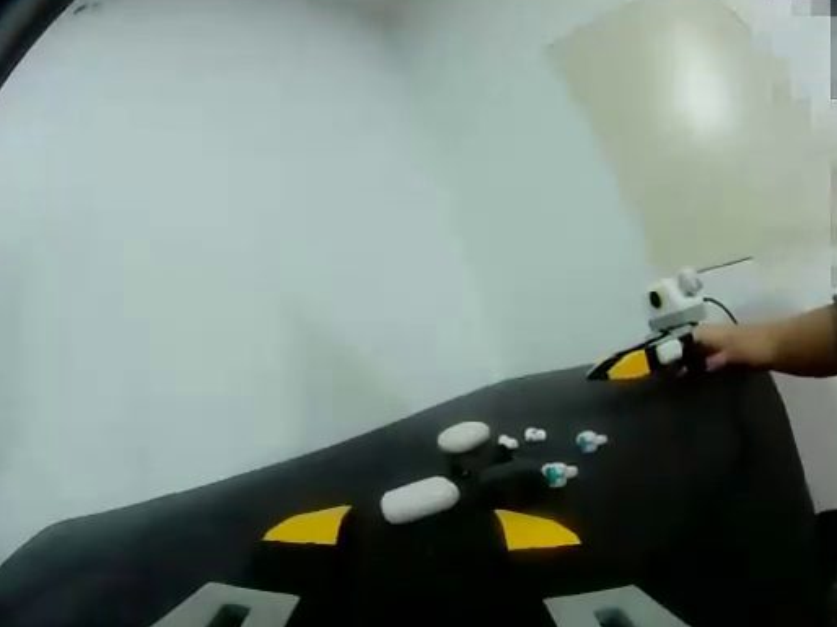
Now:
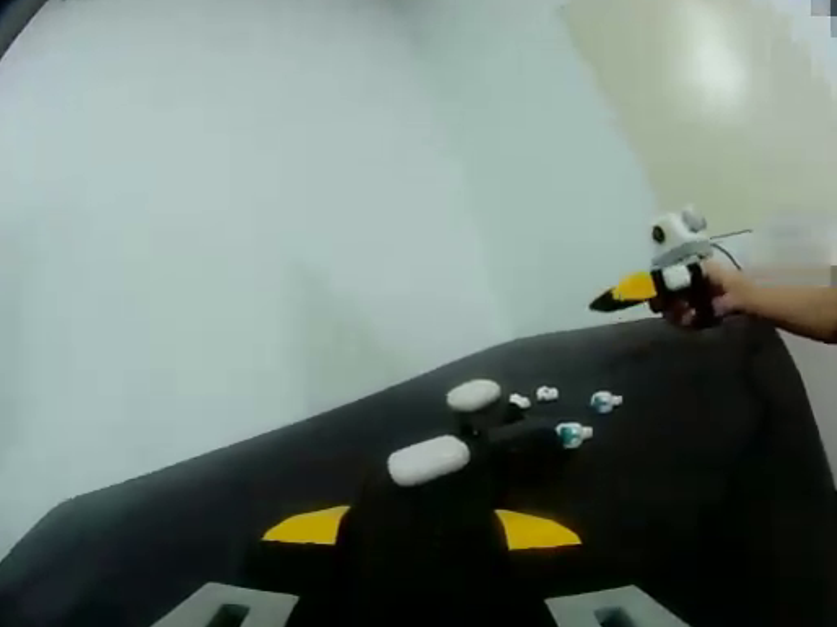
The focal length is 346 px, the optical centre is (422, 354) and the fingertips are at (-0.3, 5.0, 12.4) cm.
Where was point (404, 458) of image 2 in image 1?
[395, 497]
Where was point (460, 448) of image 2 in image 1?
[449, 488]
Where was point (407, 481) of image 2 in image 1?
[399, 519]
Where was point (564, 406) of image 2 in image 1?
[550, 446]
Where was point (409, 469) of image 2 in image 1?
[400, 508]
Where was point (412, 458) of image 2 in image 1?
[404, 498]
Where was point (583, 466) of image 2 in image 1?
[575, 490]
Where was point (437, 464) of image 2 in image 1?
[427, 503]
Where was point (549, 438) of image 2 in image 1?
[536, 478]
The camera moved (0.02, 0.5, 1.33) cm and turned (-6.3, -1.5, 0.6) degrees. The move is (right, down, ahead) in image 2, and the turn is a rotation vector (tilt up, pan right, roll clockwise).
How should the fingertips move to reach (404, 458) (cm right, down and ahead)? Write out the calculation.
Match in image 1: (395, 497)
Lens distortion: small
Corrected for the turn = (395, 497) rotated by (6.3, 1.5, -0.6) degrees = (406, 454)
Disparity in y = 454 - 458 = -4 px, too small to triangulate
Depth ≈ 23.8 cm
Right of the camera ≈ -1.3 cm
Down from the camera ≈ 7.4 cm
From the fingertips = (right, down, depth) - fingertips = (-1.3, 7.4, 23.8) - (-0.3, 5.0, 12.4) = (-1.0, 2.4, 11.4) cm
Between the fingers? no
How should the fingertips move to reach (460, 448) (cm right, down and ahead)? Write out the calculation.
Match in image 1: (449, 488)
Lens distortion: small
Corrected for the turn = (449, 488) rotated by (6.3, 1.5, -0.6) degrees = (458, 446)
Disparity in x = 458 - 460 = -2 px, too small to triangulate
Depth ≈ 23.9 cm
Right of the camera ≈ 2.6 cm
Down from the camera ≈ 6.7 cm
From the fingertips = (right, down, depth) - fingertips = (2.6, 6.7, 23.9) - (-0.3, 5.0, 12.4) = (2.9, 1.7, 11.5) cm
Between the fingers? no
